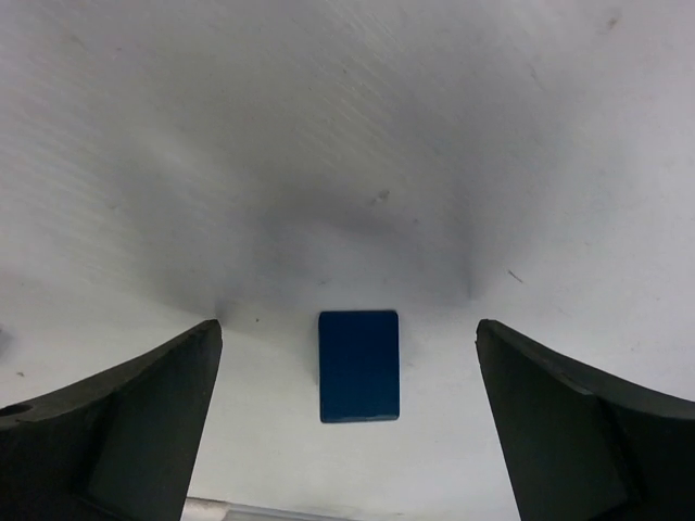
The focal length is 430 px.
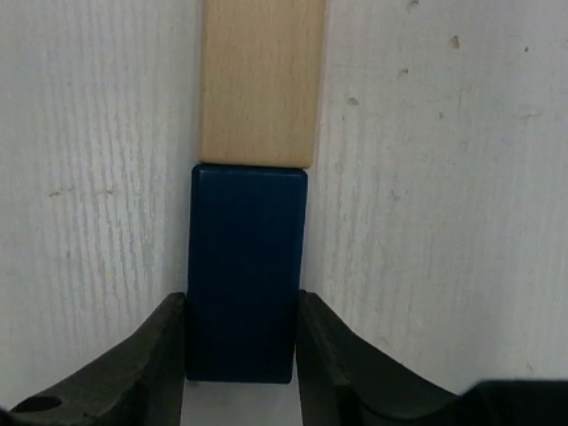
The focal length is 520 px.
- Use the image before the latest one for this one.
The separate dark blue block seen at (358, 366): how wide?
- 0.029 m
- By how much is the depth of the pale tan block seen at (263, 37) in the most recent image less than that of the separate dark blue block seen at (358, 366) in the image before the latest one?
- 0.027 m
